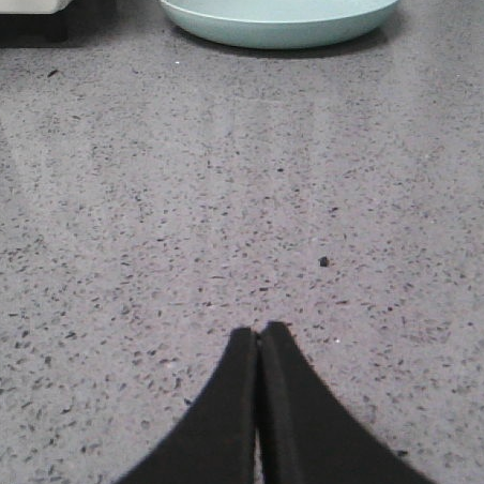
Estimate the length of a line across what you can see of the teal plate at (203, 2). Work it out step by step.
Physical size ≈ 16.5 cm
Edges: (166, 12), (390, 12)
Size in pixels = 390 − 166 = 224 px
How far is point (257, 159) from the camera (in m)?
0.262
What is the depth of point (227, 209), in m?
0.228
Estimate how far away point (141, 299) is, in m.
0.186
